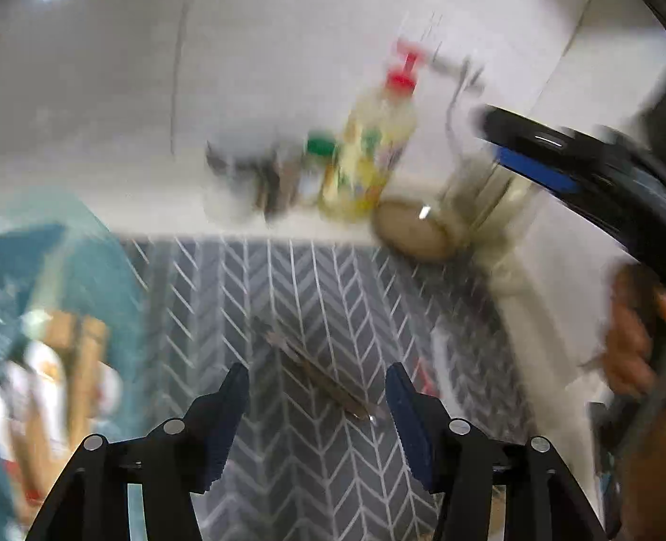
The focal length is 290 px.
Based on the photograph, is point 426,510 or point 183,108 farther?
point 183,108

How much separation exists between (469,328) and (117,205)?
518mm

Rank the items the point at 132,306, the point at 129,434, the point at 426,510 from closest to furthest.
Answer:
1. the point at 129,434
2. the point at 426,510
3. the point at 132,306

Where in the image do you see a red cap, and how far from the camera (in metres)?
(401, 81), 0.296 metres

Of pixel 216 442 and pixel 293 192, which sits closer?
pixel 216 442

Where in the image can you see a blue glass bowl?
(99, 277)

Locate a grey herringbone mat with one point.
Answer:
(299,296)

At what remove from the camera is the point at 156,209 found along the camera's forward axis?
332 mm

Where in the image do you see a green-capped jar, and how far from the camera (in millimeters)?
[318,173], 384 millimeters

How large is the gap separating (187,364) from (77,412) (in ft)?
0.38

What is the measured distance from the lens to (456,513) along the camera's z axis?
4.2 centimetres

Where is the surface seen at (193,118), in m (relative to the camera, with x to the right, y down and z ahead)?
(-0.176, -0.203, 0.315)

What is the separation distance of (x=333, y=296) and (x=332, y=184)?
0.538 ft

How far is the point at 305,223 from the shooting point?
0.40 meters

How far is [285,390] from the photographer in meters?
0.25

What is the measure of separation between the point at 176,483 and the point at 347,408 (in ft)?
0.75

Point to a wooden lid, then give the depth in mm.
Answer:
(418, 230), 465 mm

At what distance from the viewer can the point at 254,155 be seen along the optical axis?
29.6cm

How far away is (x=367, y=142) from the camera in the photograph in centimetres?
34.0

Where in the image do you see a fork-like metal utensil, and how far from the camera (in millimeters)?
(318,377), 268 millimeters

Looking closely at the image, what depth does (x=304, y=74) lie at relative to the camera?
31.2 centimetres

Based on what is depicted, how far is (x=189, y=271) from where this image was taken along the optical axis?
29.7 centimetres

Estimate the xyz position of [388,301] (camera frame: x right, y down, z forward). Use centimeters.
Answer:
(6.9, 3.7, 35.7)
